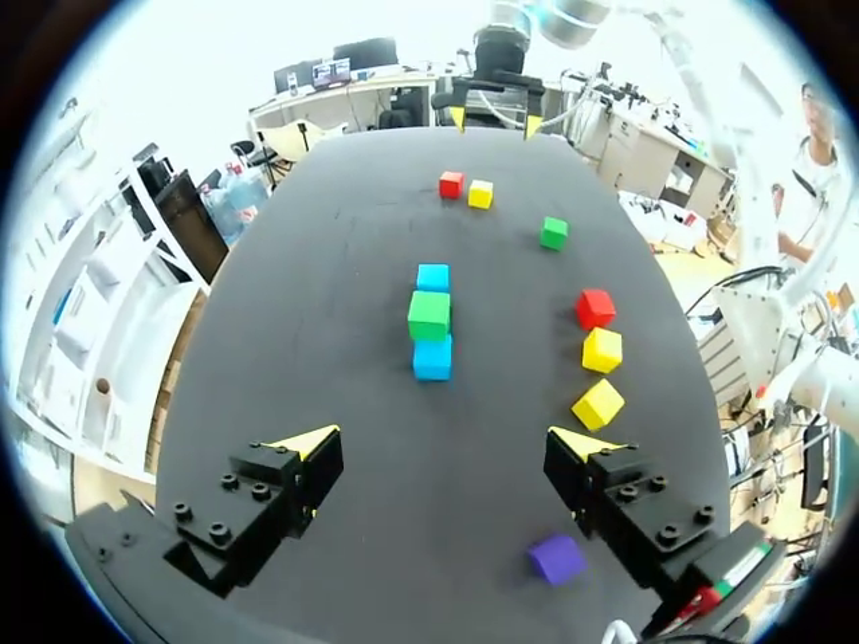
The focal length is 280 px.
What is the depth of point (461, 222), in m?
0.372
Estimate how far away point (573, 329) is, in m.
0.279
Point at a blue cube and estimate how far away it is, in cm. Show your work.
Pixel: (434, 354)
Opposite edges: (414, 357), (451, 357)
Size in pixels = 451 - 414 = 37 px
Real size: about 3.0 cm
Depth = focal length * real size / size in pixels = 280 * 3.0 / 37 = 22.7 cm
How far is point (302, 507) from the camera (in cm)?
6.6
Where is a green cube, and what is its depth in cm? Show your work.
Pixel: (431, 307)
Opposite edges: (429, 293), (429, 340)
Size in pixels = 340 - 293 = 47 px
Real size: about 3.7 cm
Depth = focal length * real size / size in pixels = 280 * 3.7 / 47 = 22.0 cm
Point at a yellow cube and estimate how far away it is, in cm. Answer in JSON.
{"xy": [600, 403], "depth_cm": 20.4}
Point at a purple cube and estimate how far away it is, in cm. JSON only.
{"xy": [550, 553], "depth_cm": 14.2}
